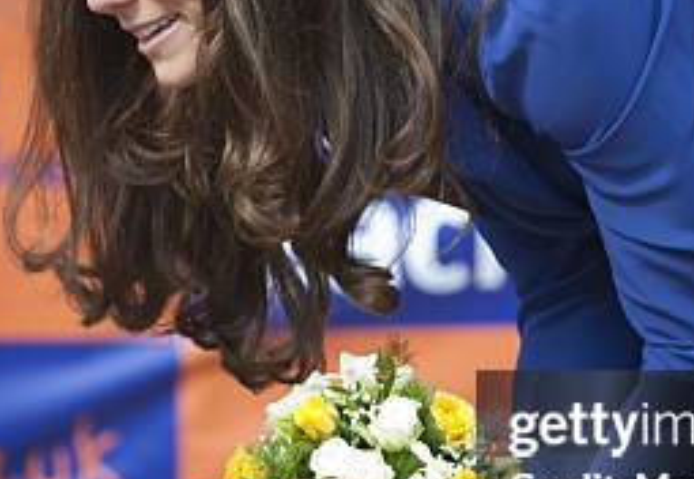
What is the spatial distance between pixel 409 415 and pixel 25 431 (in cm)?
373

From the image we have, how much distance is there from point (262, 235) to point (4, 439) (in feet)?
11.9

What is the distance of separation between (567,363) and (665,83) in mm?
831

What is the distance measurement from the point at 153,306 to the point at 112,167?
273 mm

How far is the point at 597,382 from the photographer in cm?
696

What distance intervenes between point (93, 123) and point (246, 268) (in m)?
0.34

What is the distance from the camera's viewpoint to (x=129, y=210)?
7417 mm

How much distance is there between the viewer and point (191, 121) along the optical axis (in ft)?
23.2

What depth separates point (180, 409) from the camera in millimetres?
10475

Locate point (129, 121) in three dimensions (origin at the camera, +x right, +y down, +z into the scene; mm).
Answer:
(-268, -146, 7328)

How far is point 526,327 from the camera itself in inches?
298

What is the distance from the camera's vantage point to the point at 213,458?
10.4 m

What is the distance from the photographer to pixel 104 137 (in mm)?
7343

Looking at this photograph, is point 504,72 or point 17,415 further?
point 17,415

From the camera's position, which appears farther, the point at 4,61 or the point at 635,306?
the point at 4,61

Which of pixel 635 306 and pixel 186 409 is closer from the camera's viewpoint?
pixel 635 306

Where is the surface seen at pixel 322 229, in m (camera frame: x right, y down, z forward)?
(-0.03, -0.01, 6.92)

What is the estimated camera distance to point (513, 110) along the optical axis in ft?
22.2

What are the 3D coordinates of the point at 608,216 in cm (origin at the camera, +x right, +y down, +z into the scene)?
(29, -3, 670)

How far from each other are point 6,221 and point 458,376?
9.73 ft

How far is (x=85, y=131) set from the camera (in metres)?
7.35
